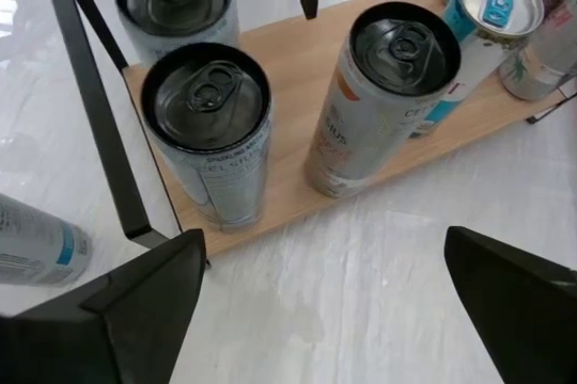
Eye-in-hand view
[request] In the approach direction, what's the distance between the fingertips and the canned beverage at (399,57), in cm? Number only.
[reply] 8.0
[request] Which direction, left or right, aligns the end effector with the blue-topped can at (492,25)?
[reply] right
[request] Where does the canned beverage at (399,57) sit, left or right, with respect to the gripper?
[reply] right
[request] Is the blue-topped can at (492,25) still farther away than 30 centimetres along the line the tool tip is pointing? Return a boolean.
[reply] False
